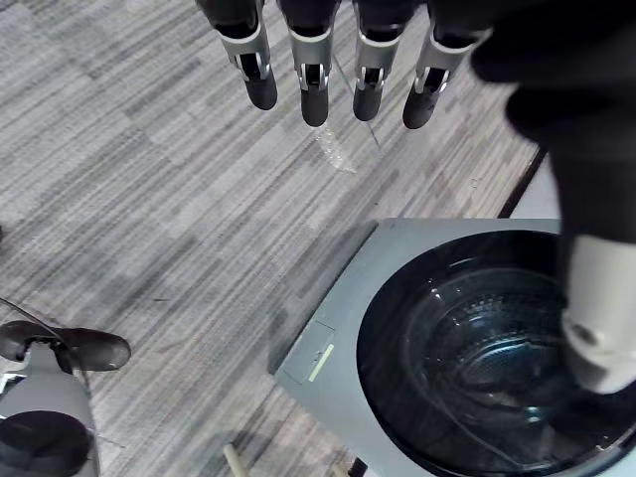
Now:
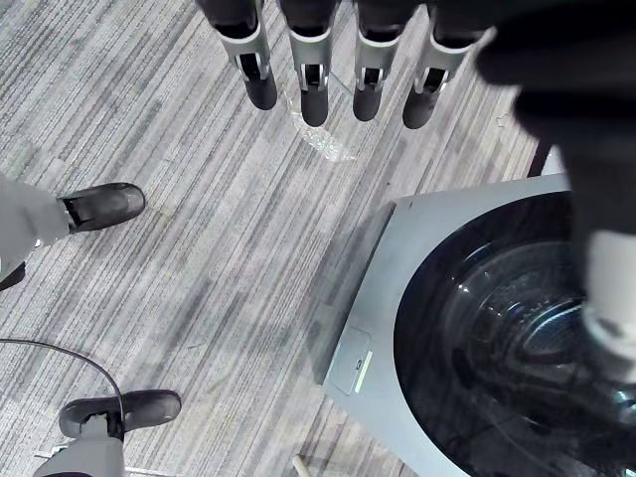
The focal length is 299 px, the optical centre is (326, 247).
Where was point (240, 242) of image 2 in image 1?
[235, 212]
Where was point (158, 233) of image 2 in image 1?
[160, 177]
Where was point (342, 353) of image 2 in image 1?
[302, 346]
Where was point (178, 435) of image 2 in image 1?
[115, 389]
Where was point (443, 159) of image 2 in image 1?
[424, 199]
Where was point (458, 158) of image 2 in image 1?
[436, 202]
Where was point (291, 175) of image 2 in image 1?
[297, 167]
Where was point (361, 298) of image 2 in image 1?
[331, 299]
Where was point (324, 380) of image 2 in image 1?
[277, 369]
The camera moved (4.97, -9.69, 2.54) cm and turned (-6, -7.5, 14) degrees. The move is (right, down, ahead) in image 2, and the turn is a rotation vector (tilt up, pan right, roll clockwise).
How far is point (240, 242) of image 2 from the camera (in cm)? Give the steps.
Same point in image 1: (235, 212)
Lens distortion: small
Corrected for the turn = (235, 212) rotated by (6, 7.5, -14) degrees = (266, 200)
Disparity in y = 200 - 242 = -42 px
Pixels from centre = 200 - 247 = -47 px
Depth = (focal length * move down - pixels from centre * move ahead) / disparity = (299 * (-9.69) - (-47) * 2.54) / (-42) = (-2897.31 - (-119.38)) / (-42) = -2777.93 / (-42) = 66.1 cm
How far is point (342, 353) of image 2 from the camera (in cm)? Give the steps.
Same point in image 1: (302, 346)
Lens distortion: small
Corrected for the turn = (302, 346) rotated by (6, 7.5, -14) degrees = (361, 311)
Disparity in y = 311 - 353 = -42 px
Pixels from centre = 311 - 247 = 64 px
Depth = (focal length * move down - pixels from centre * move ahead) / disparity = (299 * (-9.69) - 64 * 2.54) / (-42) = (-2897.31 - 162.56) / (-42) = -3059.87 / (-42) = 72.9 cm
